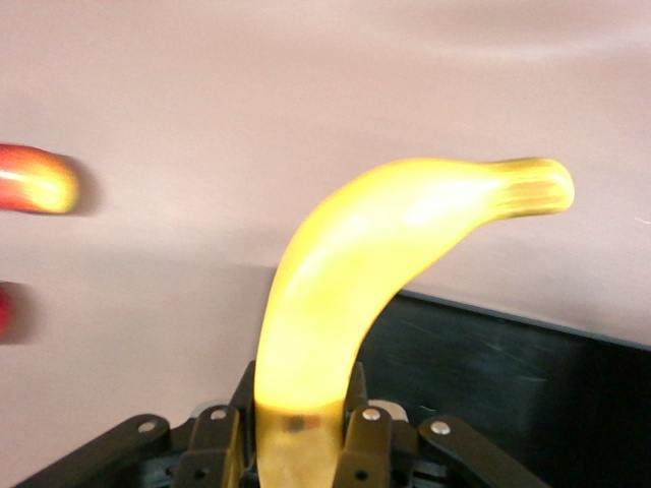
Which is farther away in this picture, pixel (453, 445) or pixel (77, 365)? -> Pixel (77, 365)
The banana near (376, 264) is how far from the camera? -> 119 millimeters
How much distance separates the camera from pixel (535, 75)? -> 371 millimeters
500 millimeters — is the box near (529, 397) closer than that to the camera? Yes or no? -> Yes
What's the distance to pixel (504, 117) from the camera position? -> 374 millimeters
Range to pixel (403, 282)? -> 126 millimeters
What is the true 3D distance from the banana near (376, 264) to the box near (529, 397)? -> 343 millimeters
